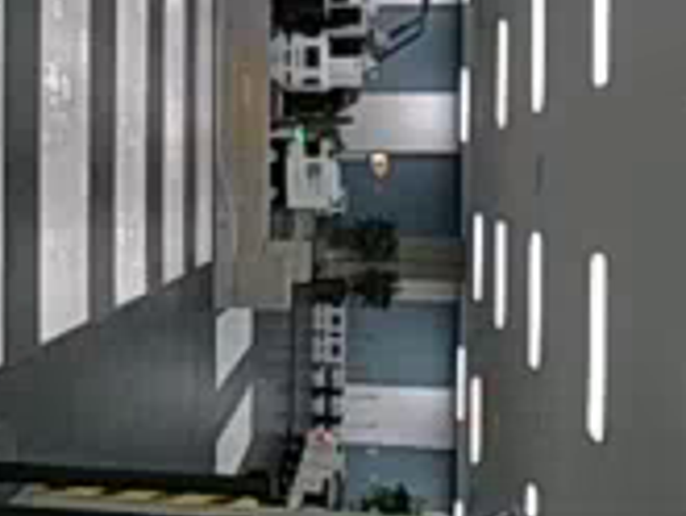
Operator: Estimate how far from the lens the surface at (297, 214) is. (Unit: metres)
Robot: 9.876 metres
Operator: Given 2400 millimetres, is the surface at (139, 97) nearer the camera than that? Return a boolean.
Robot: False
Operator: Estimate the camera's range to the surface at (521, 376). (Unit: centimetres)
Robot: 928.3 centimetres
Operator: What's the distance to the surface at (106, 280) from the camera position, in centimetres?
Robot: 386.5 centimetres
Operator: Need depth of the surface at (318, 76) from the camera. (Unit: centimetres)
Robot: 919.0 centimetres
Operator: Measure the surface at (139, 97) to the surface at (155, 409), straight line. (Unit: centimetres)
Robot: 171.4 centimetres
